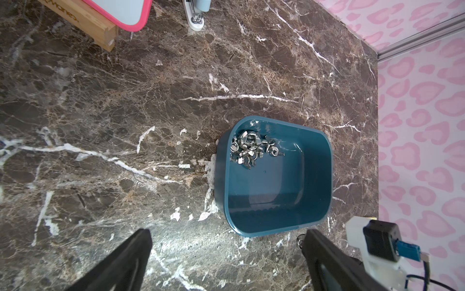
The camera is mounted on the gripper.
### In the wrist view, how should the gripper be shifted to sit in line with the wooden stand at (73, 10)? Answer in inches. Reply in plain English.
The move is 5.8 in to the left and 5.0 in up.

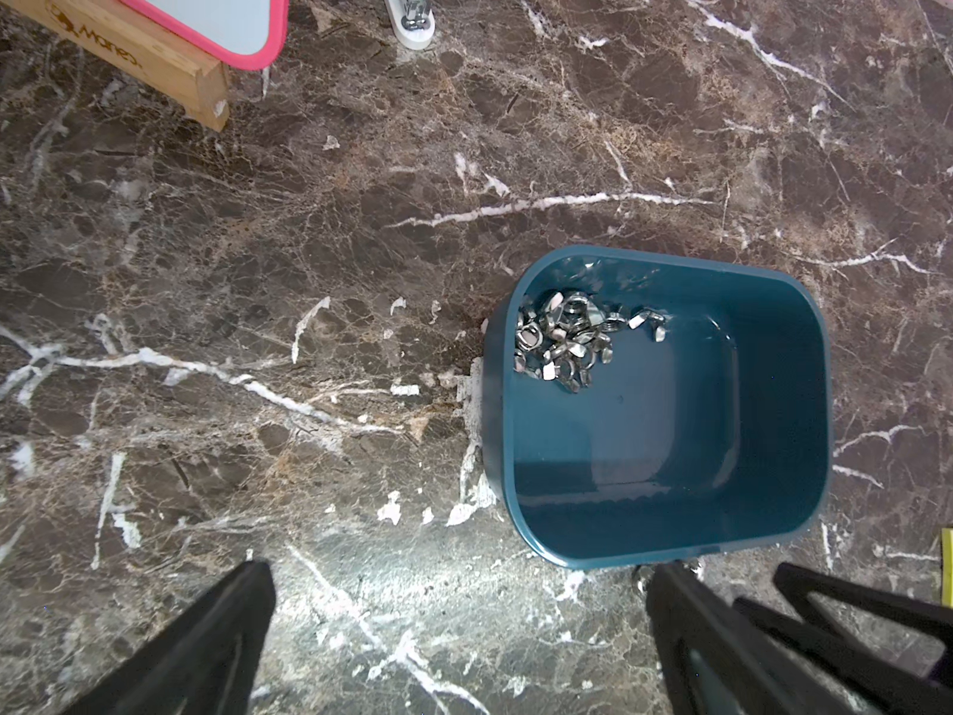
### In the wrist view, how should the gripper be shifted to sit in line with the wooden stand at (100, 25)? Answer in inches. Reply in plain English.
The move is 5.9 in to the left and 5.1 in up.

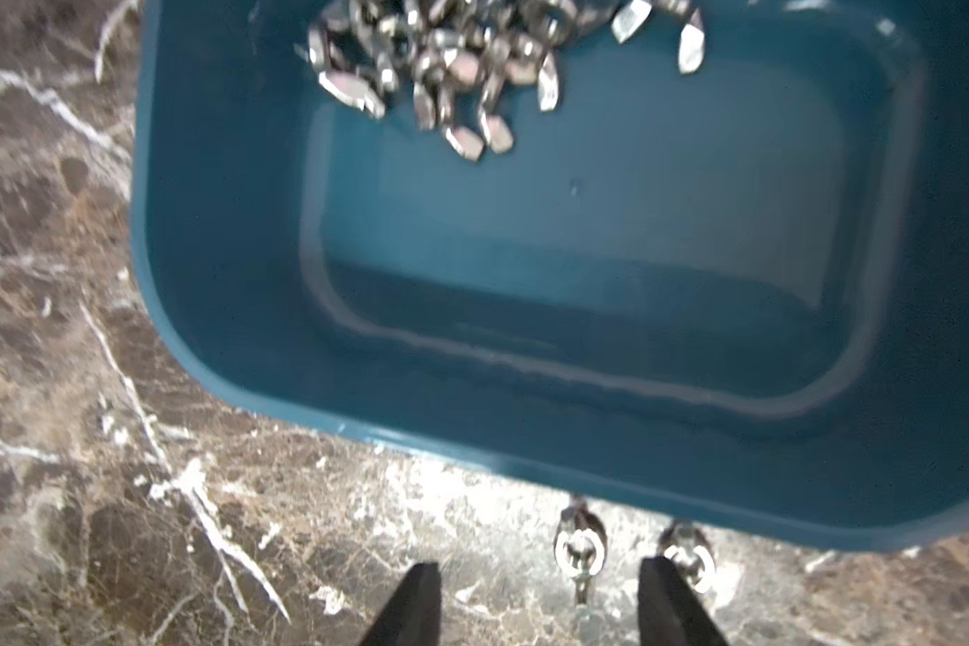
### In the wrist view, how should the gripper be shifted to sit in line with the small silvery steel wing nut at (691, 36)? Answer in inches. Reply in plain English.
The move is 2.2 in to the right and 3.9 in up.

